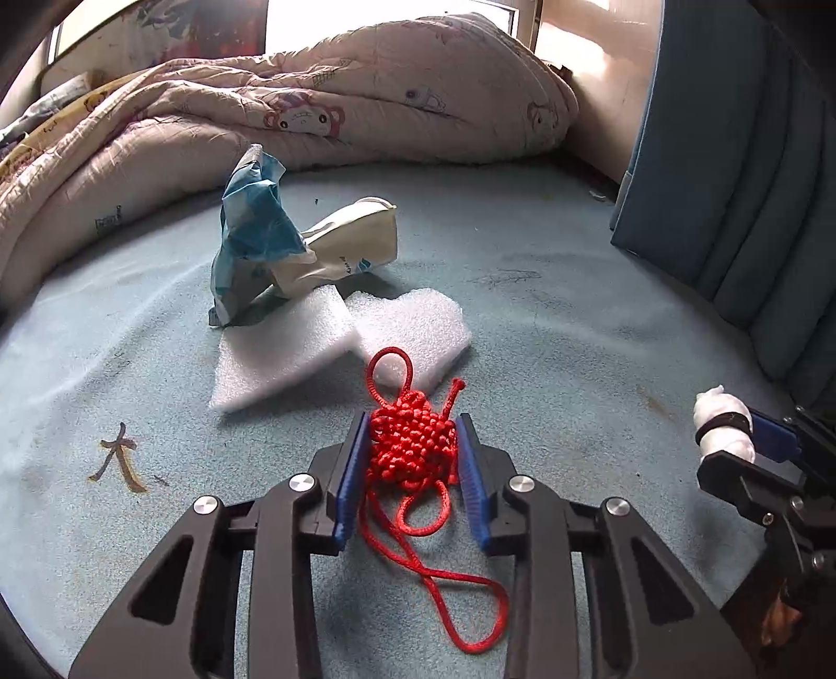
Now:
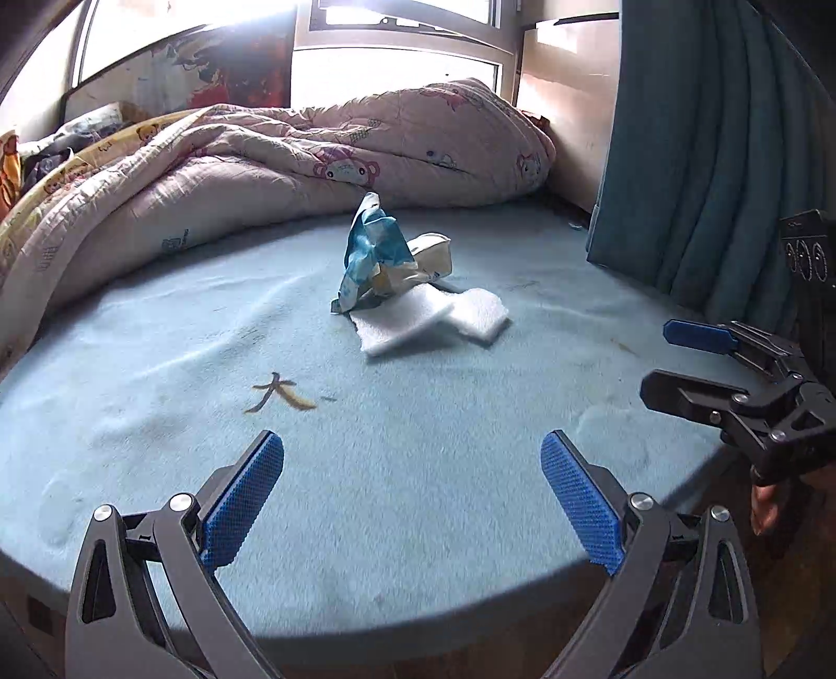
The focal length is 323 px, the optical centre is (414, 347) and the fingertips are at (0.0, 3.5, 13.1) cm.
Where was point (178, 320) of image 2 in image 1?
[77, 329]
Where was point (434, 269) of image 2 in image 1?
[364, 255]
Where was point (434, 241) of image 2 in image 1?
[368, 210]
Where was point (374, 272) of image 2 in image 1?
[244, 271]
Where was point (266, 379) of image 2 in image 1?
[113, 432]
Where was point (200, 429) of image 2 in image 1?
[58, 489]
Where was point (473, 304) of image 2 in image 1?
[409, 322]
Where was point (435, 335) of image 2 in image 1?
[333, 377]
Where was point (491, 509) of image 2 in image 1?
out of view
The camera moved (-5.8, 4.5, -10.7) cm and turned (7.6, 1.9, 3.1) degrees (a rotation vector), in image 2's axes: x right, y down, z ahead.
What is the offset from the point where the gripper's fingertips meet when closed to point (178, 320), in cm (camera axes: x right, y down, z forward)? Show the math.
Same point in image 1: (77, 329)
Lens distortion: too large to triangulate
Depth ≈ 24.8 cm
Right of the camera ≈ -22.7 cm
Down from the camera ≈ -2.6 cm
Offset = (right, down, depth) - fingertips = (-22.7, -2.6, 24.8) - (0.0, 3.5, 13.1) = (-22.7, -6.1, 11.7) cm
Would the fingertips close on that exact spot? no
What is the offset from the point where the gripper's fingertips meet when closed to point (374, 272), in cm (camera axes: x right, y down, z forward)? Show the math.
Same point in image 1: (244, 271)
Lens distortion: too large to triangulate
Depth ≈ 24.1 cm
Right of the camera ≈ -3.1 cm
Down from the camera ≈ -5.8 cm
Offset = (right, down, depth) - fingertips = (-3.1, -5.8, 24.1) - (0.0, 3.5, 13.1) = (-3.1, -9.3, 11.0) cm
Would the fingertips close on that exact spot? no
